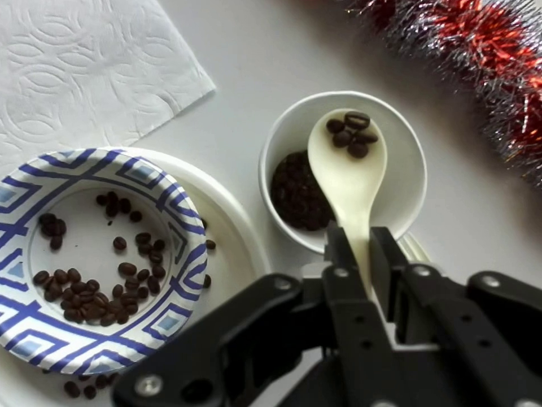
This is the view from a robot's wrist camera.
- Determine whether the pale cream spoon is positioned at a distance of less than 45 cm from the camera. Yes or no?
- yes
- Point to a blue-and-white patterned bowl, then give the depth in cm.
- column 5, row 317, 27.3 cm
- what is distance of the spot at pixel column 210, row 26 to the camera
- 33.0 cm
- At which pixel can you see a white paper plate, and how far away, in cm?
- column 241, row 237, 31.0 cm
- I'm trying to figure out if the spot at pixel column 508, row 239 or the spot at pixel column 434, row 278 is closer to the camera. Which?
- the spot at pixel column 434, row 278
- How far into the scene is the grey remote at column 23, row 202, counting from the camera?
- I can't spot any grey remote.
